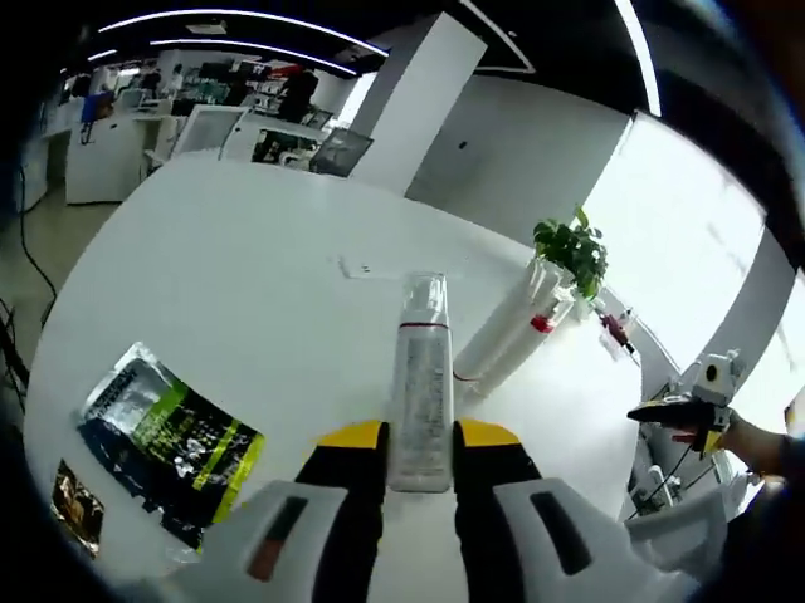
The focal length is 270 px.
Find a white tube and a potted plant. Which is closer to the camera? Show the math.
White tube: at (420, 446), depth ≈ 9.5 cm
Potted plant: at (574, 248), depth ≈ 85.4 cm
Comparison: 9.5 < 85.4
Closer to the camera: white tube
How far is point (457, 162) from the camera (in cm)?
309.5
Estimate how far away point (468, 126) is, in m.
2.92
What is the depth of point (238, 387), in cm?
18.9
